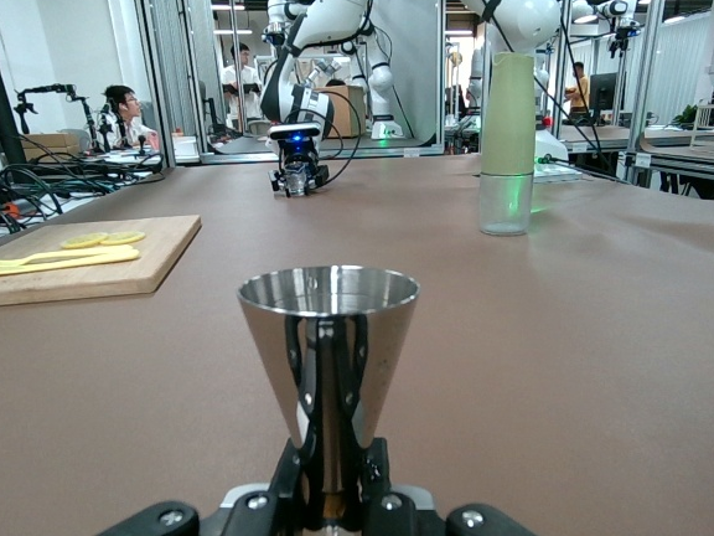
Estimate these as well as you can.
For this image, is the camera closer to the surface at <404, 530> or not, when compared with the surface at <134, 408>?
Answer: Yes.
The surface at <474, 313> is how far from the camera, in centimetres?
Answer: 42
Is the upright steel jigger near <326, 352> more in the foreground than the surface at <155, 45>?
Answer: Yes.
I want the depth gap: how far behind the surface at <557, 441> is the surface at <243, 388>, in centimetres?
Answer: 6
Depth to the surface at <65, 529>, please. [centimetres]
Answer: 21
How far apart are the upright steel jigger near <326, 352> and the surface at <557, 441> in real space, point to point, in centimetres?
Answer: 19
